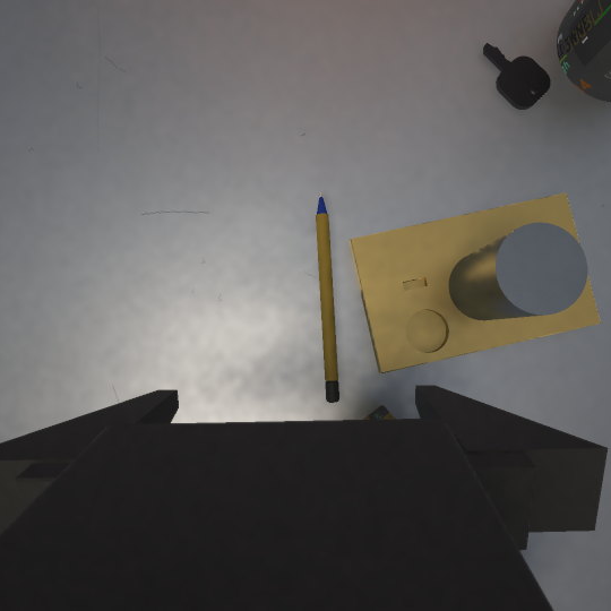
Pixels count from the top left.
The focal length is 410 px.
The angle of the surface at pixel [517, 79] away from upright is 90 deg.
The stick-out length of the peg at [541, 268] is 6.3 centimeters.
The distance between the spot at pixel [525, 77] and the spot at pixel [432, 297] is 14.7 centimeters.
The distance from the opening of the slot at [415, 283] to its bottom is 0.5 centimeters.
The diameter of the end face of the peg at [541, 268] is 3.9 centimeters.
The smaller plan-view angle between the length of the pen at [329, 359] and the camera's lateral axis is 87 deg.
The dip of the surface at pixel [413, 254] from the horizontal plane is 0 deg.
